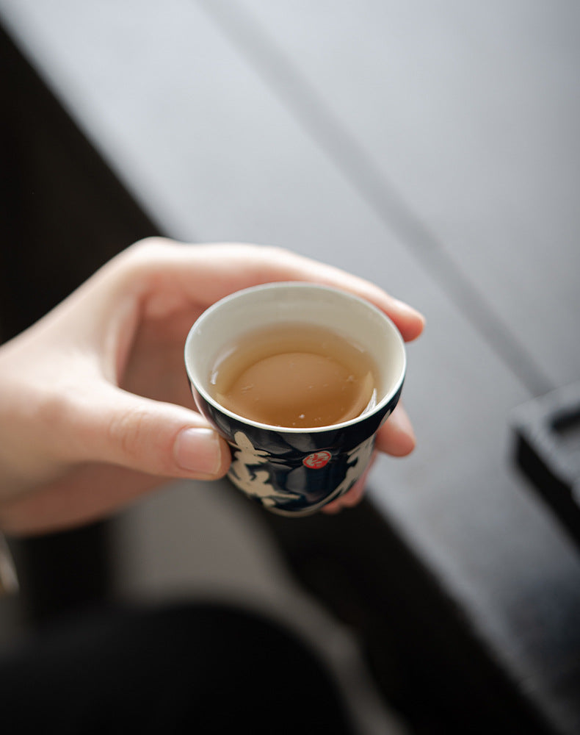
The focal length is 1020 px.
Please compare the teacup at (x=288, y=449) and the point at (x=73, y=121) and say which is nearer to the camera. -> the teacup at (x=288, y=449)
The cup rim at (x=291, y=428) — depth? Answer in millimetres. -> 282 mm
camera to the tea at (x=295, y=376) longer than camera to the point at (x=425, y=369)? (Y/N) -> N
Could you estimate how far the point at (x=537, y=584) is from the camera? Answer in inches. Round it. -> 13 in
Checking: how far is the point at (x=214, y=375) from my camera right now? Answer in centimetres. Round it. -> 31 cm
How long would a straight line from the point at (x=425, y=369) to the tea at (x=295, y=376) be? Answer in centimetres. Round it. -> 8 cm
